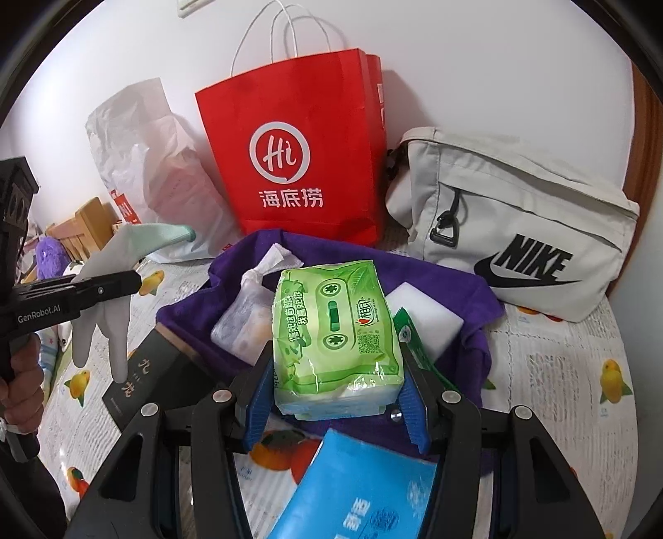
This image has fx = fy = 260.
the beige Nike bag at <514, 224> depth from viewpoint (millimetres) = 211
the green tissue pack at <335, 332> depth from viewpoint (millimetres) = 106
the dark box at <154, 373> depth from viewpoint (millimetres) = 184
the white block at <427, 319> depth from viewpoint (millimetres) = 234
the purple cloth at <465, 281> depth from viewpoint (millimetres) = 262
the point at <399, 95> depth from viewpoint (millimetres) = 290
